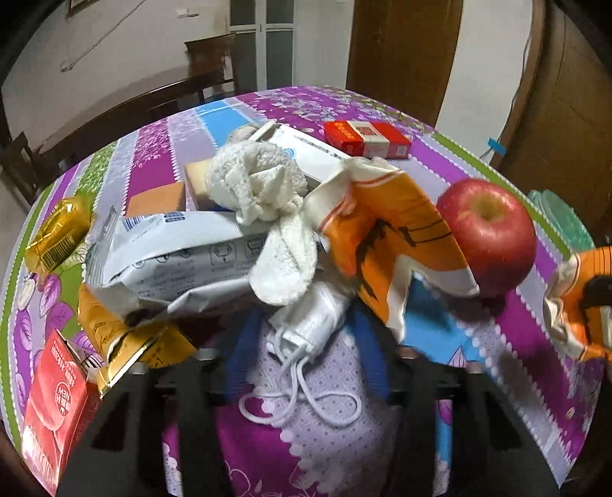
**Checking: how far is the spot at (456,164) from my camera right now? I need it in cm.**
24.2 centimetres

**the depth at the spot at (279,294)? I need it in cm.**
9.0 centimetres

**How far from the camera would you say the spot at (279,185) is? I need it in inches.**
3.5 inches

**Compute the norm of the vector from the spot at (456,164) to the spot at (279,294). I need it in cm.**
28.3 centimetres

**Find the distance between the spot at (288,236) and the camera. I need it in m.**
0.095 metres

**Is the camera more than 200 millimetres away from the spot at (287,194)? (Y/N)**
N

